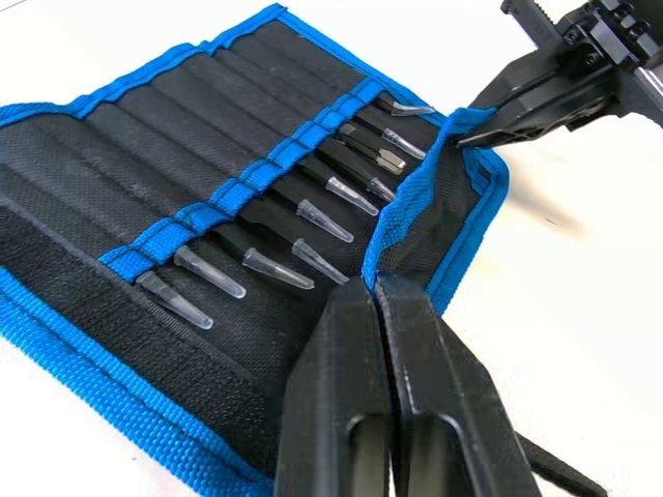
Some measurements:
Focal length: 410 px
### Who's farther from the camera here, the spot at (528, 88) or the spot at (262, 257)? Use a full sentence.
From the camera's viewpoint, the farther of the spot at (528, 88) and the spot at (262, 257) is the spot at (528, 88).

### nearer the camera? the spot at (76, 312) or the spot at (346, 296)
Use a full sentence.
Of the two, the spot at (76, 312) and the spot at (346, 296), the one nearest the camera is the spot at (346, 296).

### How far is the spot at (403, 470) from where the picture was taken? No need to be exact. Use a full sentence.
Seen from the camera, the spot at (403, 470) lies at a depth of 61 millimeters.

### Estimate the camera's range to the spot at (247, 479). No need to be exact. Use a full sentence.
Measured from the camera, the spot at (247, 479) is 91 millimeters away.

### How far from the camera would you say the spot at (33, 164) is? No need to be exact. Use a full sentence.
Judging by eye, the spot at (33, 164) is 130 millimeters from the camera.

### What is the direct line distance between the spot at (33, 164) and the spot at (76, 312)? No need to be exact. Use a full sentence.
The distance of the spot at (33, 164) from the spot at (76, 312) is about 58 millimeters.

### How long would a straight line from the spot at (403, 470) to the spot at (528, 88) be? No need to be exact. Use a full sentence.
Taking depth into account, the spot at (403, 470) and the spot at (528, 88) are 171 millimeters apart.

